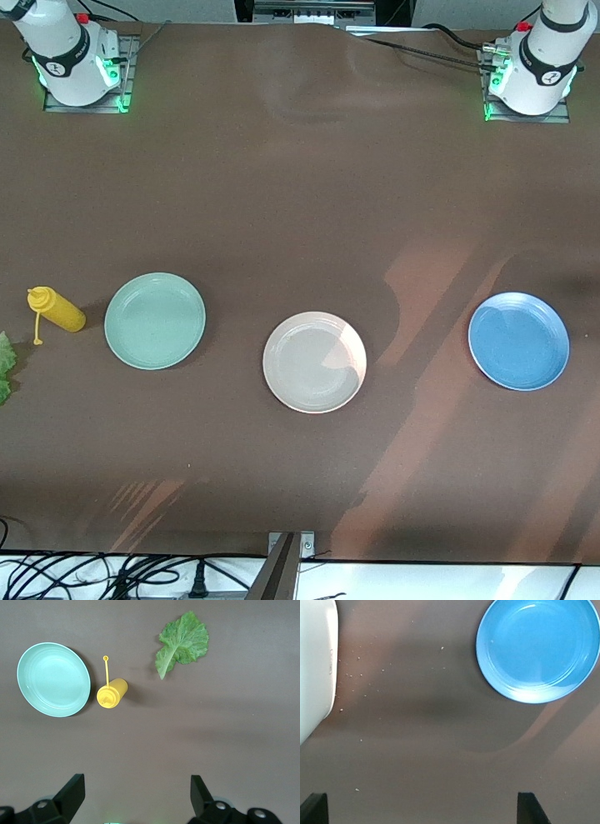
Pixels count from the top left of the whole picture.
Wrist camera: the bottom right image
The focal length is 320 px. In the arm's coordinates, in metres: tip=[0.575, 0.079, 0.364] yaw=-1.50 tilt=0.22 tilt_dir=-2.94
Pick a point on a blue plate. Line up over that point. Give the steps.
Blue plate: at (539, 639)
Spot straight below the gripper: (430, 647)
Offset right in the picture ≈ 0.178 m
Offset up in the picture ≈ 0.008 m
Picture right, in the arm's axes = (cos(yaw), sin(yaw)) = (cos(-1.50), sin(-1.50)) = (0.071, -0.997)
Picture up, in the arm's axes = (-sin(yaw), cos(yaw)) = (0.997, 0.071)
Move = offset right * picture right + offset up * picture up = 0.178 * (0.071, -0.997) + 0.008 * (0.997, 0.071) = (0.021, -0.177) m
Goal = tip + move = (0.575, 0.079) + (0.021, -0.177) = (0.596, -0.098) m
Length of the move = sqrt(0.021^2 + (-0.177)^2) = 0.178 m
Lined up before the move (within 0.02 m)? 0.178 >= 0.02, so no
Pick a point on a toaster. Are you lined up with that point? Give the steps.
Toaster: at (301, 641)
Spot straight below the gripper: (430, 647)
Offset right in the picture ≈ -0.142 m
Offset up in the picture ≈ 0.044 m
Picture right, in the arm's axes = (cos(yaw), sin(yaw)) = (cos(-1.50), sin(-1.50)) = (0.071, -0.997)
Picture up, in the arm's axes = (-sin(yaw), cos(yaw)) = (0.997, 0.071)
Move = offset right * picture right + offset up * picture up = -0.142 * (0.071, -0.997) + 0.044 * (0.997, 0.071) = (0.034, 0.145) m
Goal = tip + move = (0.575, 0.079) + (0.034, 0.145) = (0.609, 0.224) m
Length of the move = sqrt(0.034^2 + 0.145^2) = 0.149 m
Lined up (within 0.02 m)? 0.149 >= 0.02, so no
